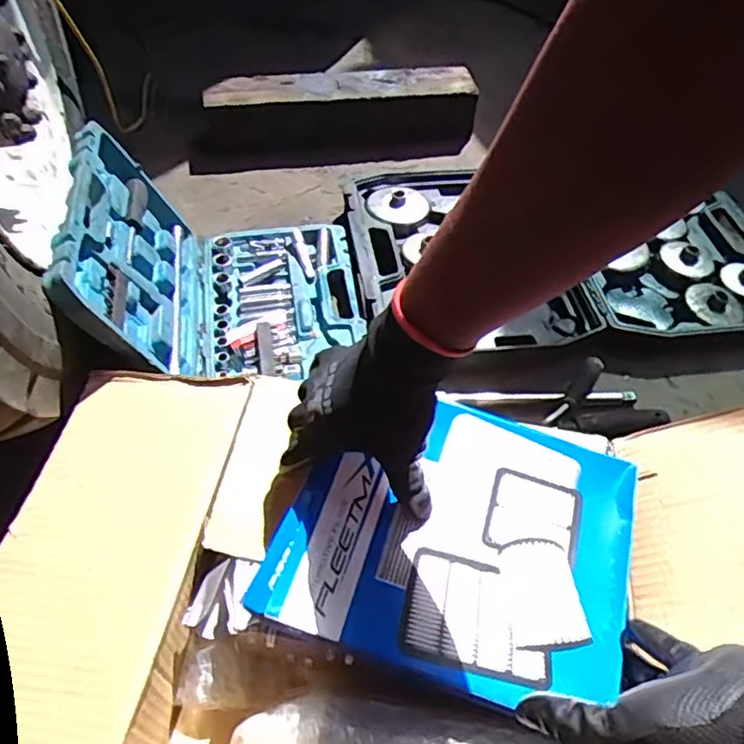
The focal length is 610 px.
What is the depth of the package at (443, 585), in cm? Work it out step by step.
Edges: (271, 540), (623, 673)
Real size ≈ 27.8 cm
Size in pixels = √((623 − 271)² + (673 − 540)²) = 376 px
Depth = focal length × real size / size in pixels = 610 × 27.8 / 376 = 45.1 cm
